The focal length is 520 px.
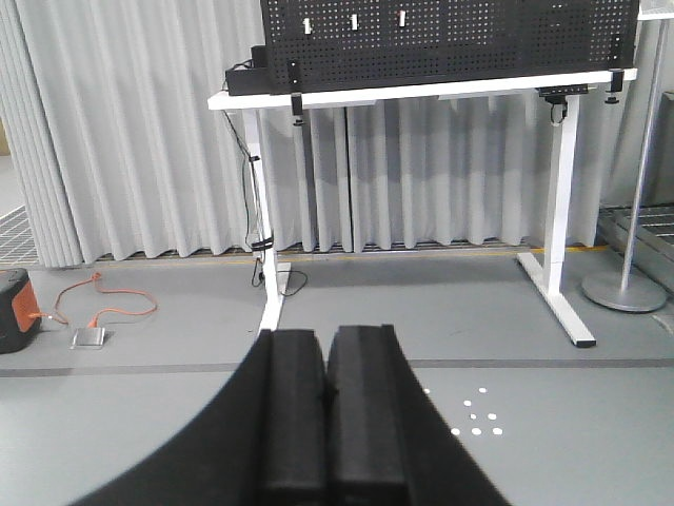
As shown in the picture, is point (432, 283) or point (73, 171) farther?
point (73, 171)

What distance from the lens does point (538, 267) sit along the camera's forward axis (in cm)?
213.6

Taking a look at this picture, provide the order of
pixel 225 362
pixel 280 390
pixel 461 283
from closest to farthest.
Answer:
pixel 280 390, pixel 225 362, pixel 461 283

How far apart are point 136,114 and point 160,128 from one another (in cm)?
13.0

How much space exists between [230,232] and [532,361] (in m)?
1.439

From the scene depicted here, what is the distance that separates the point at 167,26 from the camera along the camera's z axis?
2082 millimetres

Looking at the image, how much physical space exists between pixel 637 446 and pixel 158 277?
6.133 ft

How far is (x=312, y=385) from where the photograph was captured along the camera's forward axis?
0.332ft

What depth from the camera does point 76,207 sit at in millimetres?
2381

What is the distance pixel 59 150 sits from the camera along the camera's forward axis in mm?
2277

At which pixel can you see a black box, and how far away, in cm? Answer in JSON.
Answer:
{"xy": [16, 308], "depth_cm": 181.8}

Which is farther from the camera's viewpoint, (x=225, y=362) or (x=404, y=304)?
(x=404, y=304)

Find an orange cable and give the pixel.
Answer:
(94,322)

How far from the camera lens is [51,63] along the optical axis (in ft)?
7.117

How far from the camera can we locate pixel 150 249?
245.9cm

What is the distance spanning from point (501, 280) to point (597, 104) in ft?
2.631

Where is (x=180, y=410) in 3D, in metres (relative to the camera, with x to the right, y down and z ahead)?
(-0.415, 0.516, 1.502)

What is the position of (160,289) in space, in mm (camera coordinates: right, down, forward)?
(-699, 247, 2214)

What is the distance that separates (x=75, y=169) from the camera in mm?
2346
